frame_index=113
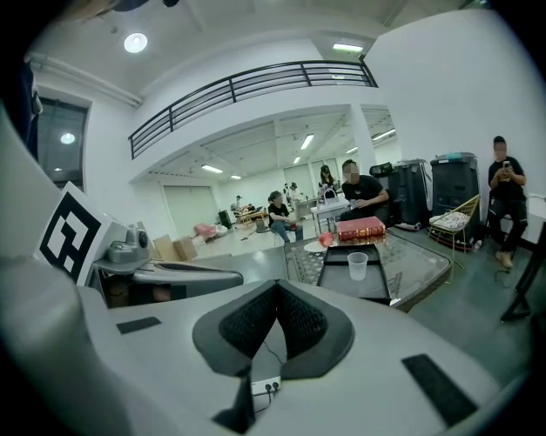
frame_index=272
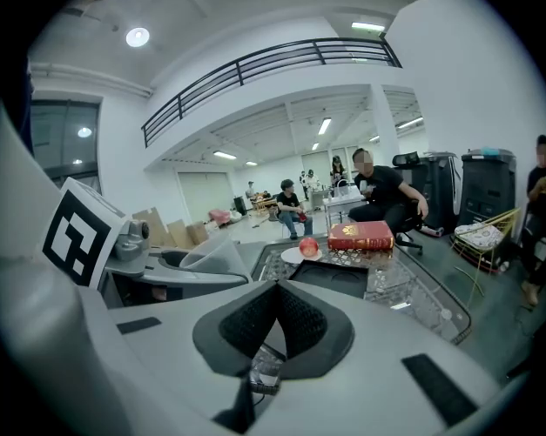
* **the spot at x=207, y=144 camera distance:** 10.9 ft
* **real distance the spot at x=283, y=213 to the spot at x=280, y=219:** 0.5 ft
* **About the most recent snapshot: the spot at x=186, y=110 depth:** 7.0 ft
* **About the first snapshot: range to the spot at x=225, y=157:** 12.7 ft
